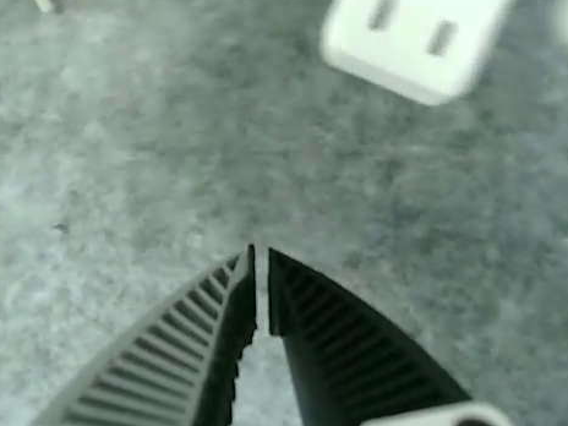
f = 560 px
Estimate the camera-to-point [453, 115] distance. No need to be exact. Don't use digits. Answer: Ten centimetres.
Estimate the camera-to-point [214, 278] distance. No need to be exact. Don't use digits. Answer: Eleven centimetres.
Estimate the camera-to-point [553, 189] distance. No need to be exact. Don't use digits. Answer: Eleven centimetres.
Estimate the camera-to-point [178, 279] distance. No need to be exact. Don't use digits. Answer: Twelve centimetres.
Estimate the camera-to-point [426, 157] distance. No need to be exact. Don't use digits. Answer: Eleven centimetres.
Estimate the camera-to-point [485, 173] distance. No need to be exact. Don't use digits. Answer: Eleven centimetres.
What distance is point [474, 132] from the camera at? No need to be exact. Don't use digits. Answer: Ten centimetres.
